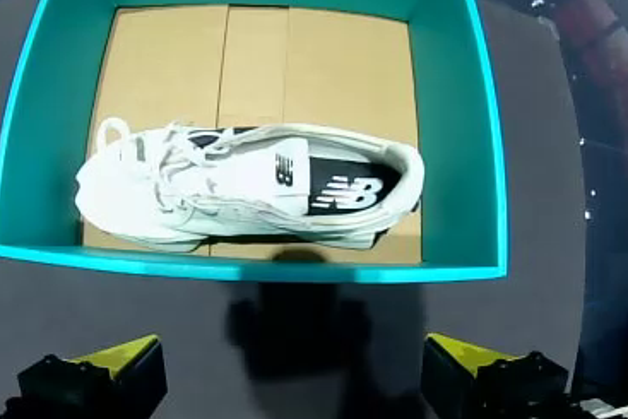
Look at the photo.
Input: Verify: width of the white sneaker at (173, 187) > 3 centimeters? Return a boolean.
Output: true
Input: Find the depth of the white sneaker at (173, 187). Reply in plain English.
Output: The range from the camera to the white sneaker at (173, 187) is 25.8 centimeters.
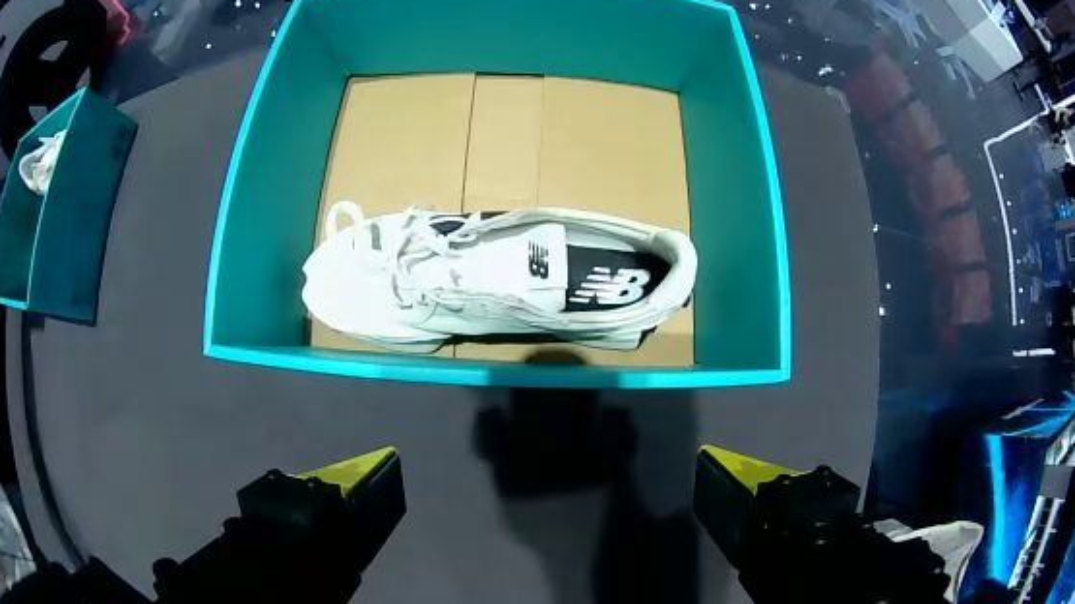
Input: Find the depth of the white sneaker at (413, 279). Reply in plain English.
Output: The range from the camera to the white sneaker at (413, 279) is 25.8 centimeters.
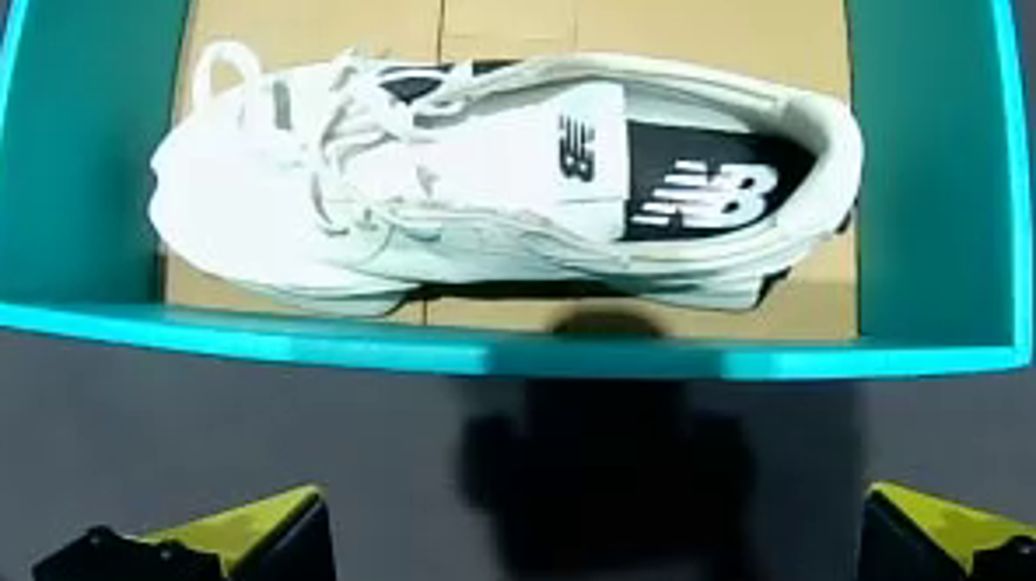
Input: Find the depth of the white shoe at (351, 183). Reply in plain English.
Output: The range from the camera to the white shoe at (351, 183) is 25.6 centimeters.
